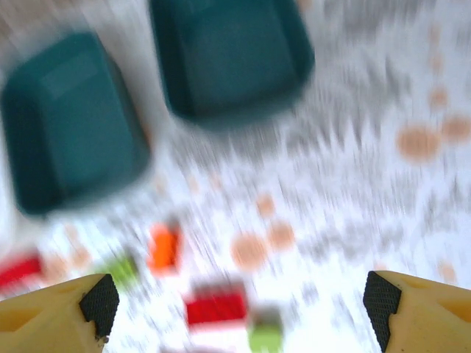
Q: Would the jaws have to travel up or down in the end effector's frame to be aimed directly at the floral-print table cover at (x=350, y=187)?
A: It's down in the gripper's frame.
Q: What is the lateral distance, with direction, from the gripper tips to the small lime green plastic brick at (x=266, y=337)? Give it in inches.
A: Close to 1.1 inches right.
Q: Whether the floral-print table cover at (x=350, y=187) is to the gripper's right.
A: Yep
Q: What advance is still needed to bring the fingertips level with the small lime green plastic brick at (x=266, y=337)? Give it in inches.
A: It's 4.6 inches.
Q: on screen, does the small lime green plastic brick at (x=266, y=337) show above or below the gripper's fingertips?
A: In the frame, the small lime green plastic brick at (x=266, y=337) is below the gripper's fingertips.
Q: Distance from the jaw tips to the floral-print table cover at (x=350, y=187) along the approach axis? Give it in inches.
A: Roughly 8.1 inches.
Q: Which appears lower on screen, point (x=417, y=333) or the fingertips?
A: Point (x=417, y=333) is lower in the image.
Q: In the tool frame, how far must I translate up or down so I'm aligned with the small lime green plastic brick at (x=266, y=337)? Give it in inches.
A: It's 7.6 inches down.
